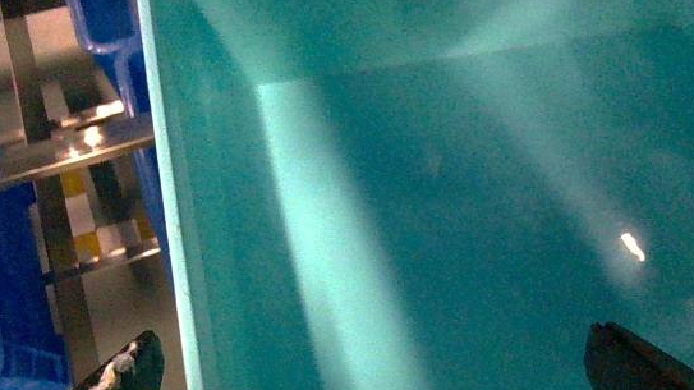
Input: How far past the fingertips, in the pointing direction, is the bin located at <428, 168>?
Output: 0.176 m
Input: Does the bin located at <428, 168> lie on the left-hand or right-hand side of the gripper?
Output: right
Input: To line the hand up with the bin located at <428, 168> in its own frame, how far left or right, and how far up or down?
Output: right 0.042 m, then down 0.041 m
